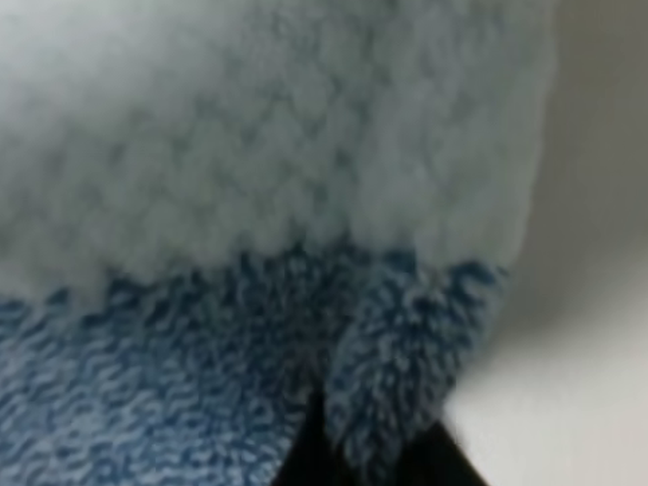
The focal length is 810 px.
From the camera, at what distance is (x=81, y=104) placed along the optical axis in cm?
11.0

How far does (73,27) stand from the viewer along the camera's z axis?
4.21 inches

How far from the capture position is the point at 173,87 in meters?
0.110

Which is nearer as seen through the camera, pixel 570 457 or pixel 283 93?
pixel 283 93

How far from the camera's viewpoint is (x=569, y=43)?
11.2 cm

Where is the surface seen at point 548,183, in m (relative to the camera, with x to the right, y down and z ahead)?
(0.033, -0.009, 0.119)

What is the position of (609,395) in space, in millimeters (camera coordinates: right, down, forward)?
(46, 25, 133)

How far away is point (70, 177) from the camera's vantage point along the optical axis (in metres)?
0.113

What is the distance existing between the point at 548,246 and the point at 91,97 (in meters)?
0.069

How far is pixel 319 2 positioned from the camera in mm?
107

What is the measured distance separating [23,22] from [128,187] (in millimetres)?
25

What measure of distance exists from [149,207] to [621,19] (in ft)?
0.227

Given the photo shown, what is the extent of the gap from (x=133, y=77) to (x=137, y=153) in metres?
0.010

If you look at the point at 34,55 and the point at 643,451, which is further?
the point at 643,451

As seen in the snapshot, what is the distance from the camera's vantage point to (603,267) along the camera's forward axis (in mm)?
124

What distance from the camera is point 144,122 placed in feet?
0.365

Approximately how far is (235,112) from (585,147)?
0.050 meters

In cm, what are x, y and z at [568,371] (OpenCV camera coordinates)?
(3.9, 2.1, 13.1)

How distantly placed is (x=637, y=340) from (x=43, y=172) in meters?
0.093

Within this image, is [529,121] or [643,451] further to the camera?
[643,451]

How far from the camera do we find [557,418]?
0.135 m
